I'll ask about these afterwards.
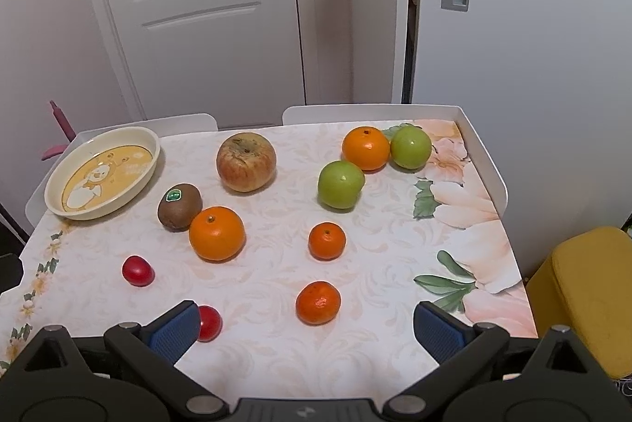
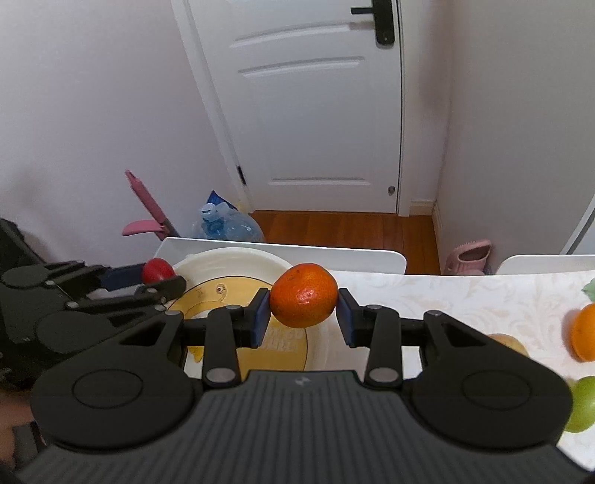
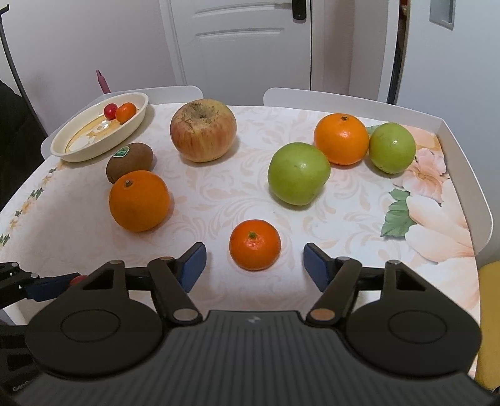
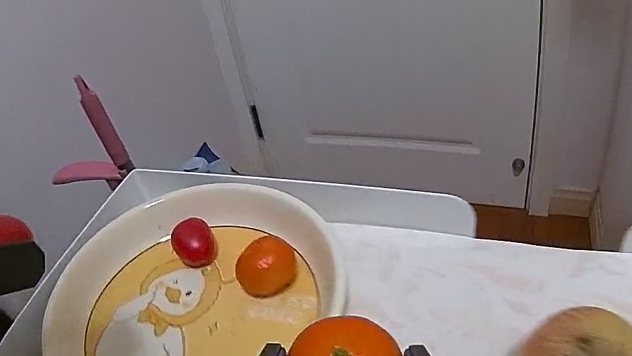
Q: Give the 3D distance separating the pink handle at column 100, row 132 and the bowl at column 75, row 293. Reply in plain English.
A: The 3D distance between the pink handle at column 100, row 132 and the bowl at column 75, row 293 comes to 25 cm.
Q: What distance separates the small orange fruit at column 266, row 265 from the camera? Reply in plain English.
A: The z-distance from the camera to the small orange fruit at column 266, row 265 is 32 cm.
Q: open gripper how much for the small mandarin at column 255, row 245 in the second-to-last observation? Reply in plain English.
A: Edge to edge, the small mandarin at column 255, row 245 in the second-to-last observation spans 3 cm.
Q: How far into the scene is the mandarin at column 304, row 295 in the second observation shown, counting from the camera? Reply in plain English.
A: The camera is separated from the mandarin at column 304, row 295 in the second observation shown by 12 cm.
